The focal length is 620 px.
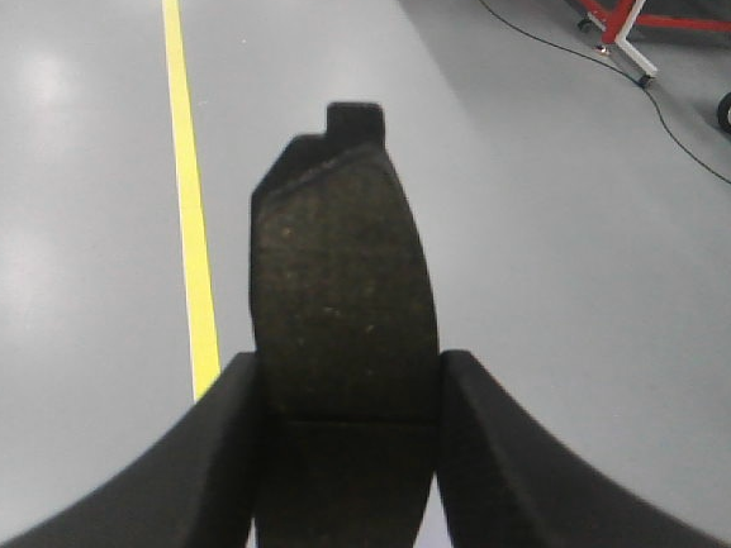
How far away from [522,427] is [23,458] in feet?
4.01

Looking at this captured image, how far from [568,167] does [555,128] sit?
0.25 metres

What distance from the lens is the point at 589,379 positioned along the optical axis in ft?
4.95

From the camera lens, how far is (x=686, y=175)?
2.27 metres

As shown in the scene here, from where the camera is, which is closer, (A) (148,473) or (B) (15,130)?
(A) (148,473)

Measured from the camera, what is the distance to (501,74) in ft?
8.36

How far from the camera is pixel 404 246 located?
11.3 centimetres

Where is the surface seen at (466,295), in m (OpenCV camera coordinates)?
(0.261, 0.055, 1.614)

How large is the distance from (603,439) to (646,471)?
101mm

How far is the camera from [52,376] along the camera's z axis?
1220mm

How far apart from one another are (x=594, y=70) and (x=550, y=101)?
18.25 inches

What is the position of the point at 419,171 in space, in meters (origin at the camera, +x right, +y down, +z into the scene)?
(0.172, -0.326, 1.959)

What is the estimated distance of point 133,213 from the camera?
1.56m

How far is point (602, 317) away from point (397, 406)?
1668mm

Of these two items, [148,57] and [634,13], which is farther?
[634,13]

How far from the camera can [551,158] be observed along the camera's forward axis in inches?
85.35

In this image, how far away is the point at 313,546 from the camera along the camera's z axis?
0.13m

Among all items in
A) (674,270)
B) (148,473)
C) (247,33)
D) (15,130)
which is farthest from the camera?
(247,33)

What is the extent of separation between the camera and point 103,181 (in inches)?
63.62

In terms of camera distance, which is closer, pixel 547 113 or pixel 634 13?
pixel 547 113

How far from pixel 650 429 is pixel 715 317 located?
1.666 feet

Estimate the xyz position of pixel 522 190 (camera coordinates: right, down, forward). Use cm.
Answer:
(50.5, -27.0, 200.1)

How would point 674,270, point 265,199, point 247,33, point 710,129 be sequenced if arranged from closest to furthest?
point 265,199 < point 674,270 < point 247,33 < point 710,129
